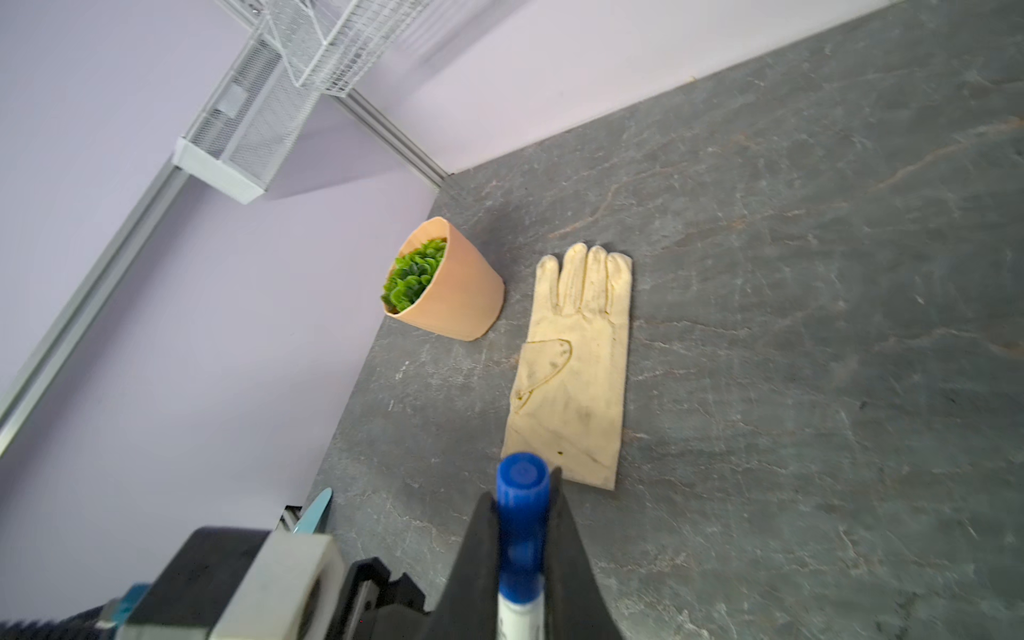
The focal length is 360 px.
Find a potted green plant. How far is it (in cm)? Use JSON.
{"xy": [448, 283], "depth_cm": 42.5}
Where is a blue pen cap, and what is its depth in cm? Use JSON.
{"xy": [520, 515], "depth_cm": 7.9}
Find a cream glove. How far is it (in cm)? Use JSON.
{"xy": [576, 366], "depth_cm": 37.9}
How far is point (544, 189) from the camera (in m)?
0.56
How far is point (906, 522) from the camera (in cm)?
19.9
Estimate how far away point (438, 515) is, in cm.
42.8
